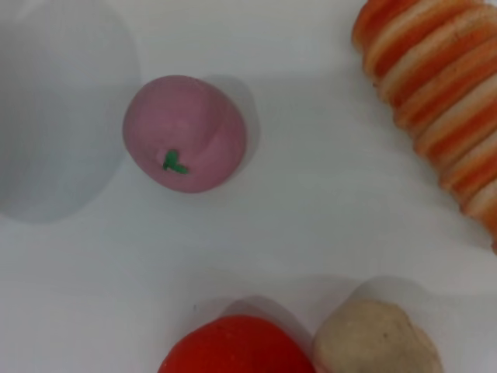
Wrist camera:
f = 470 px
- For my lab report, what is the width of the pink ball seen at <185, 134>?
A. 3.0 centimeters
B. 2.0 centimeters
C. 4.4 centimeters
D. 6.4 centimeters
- D
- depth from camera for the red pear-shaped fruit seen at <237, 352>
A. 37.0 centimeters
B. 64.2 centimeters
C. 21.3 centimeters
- C
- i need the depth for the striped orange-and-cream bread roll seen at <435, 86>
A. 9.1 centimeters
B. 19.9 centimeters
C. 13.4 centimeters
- B
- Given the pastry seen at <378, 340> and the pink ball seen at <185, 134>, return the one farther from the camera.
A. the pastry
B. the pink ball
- B
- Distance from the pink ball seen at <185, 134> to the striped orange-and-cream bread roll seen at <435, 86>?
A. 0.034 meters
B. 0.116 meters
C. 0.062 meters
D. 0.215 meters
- B
